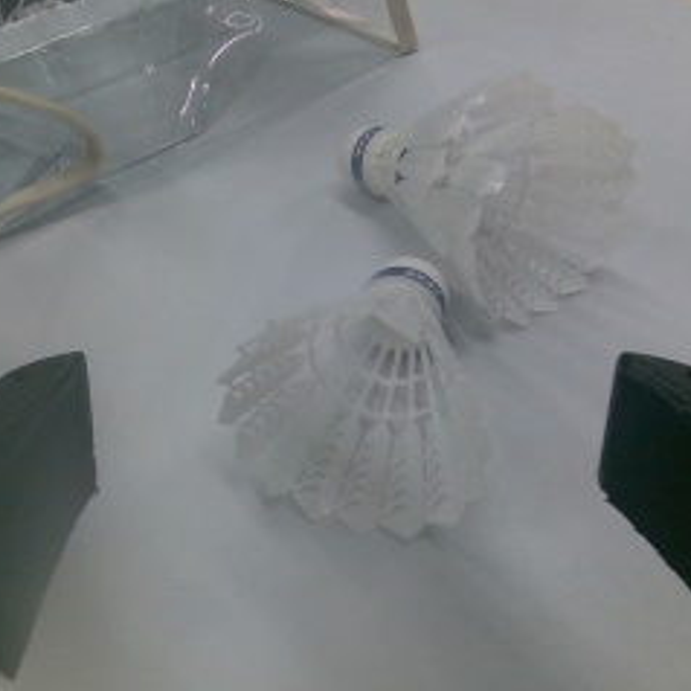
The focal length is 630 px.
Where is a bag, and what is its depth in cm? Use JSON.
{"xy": [79, 53], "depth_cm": 39.8}
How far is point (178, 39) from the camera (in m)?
0.388
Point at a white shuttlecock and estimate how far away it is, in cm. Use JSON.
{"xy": [518, 233], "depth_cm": 21.7}
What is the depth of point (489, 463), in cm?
16.7
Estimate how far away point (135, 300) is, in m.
0.232
